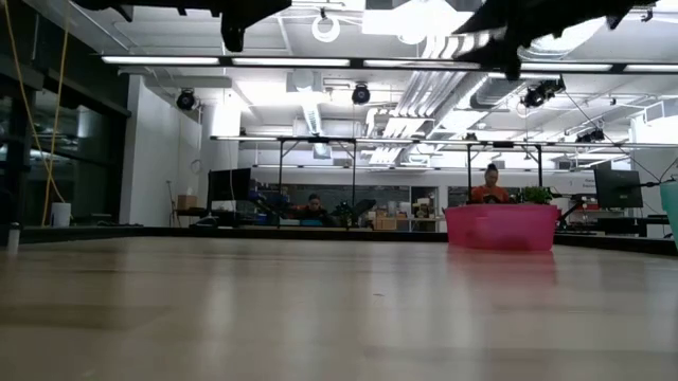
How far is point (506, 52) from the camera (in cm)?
53.6
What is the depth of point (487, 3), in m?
0.486
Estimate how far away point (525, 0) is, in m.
0.439
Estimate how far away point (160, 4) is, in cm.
43.8
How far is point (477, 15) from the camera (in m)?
0.493
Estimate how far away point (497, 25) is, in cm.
47.2
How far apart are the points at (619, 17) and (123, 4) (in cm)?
62.9
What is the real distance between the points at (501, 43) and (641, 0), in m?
0.170
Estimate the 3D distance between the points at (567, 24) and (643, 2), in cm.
9.5
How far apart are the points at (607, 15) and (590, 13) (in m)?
0.030
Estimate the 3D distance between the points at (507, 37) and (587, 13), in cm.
9.7
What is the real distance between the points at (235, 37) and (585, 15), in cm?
48.1
